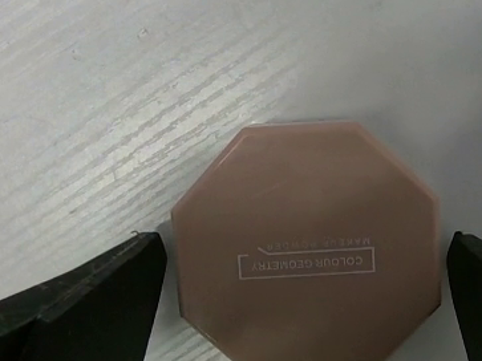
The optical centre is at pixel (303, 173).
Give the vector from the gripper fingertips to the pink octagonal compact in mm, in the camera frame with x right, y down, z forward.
(1, 10, -25)
